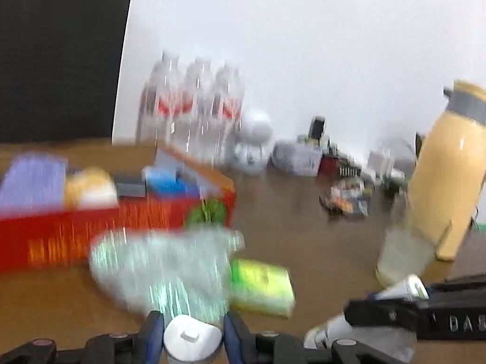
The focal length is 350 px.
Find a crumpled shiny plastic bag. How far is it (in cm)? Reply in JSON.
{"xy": [161, 269], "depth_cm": 30.3}
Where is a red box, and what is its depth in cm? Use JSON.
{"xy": [34, 241], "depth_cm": 30.6}
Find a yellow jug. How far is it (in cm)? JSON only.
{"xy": [453, 170], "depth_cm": 45.2}
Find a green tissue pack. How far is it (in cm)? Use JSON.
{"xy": [263, 288], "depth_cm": 33.3}
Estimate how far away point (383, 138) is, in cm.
98.2
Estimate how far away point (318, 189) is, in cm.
72.8
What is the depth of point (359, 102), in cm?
86.9
